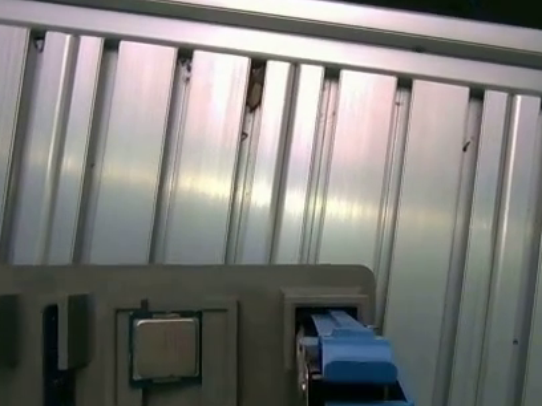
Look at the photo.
1. Work out how far the square chip is from the camera's viewpoint.
10.3 inches.
2. Looking at the picture, what's the actual width of the square chip?
1.3 inches.
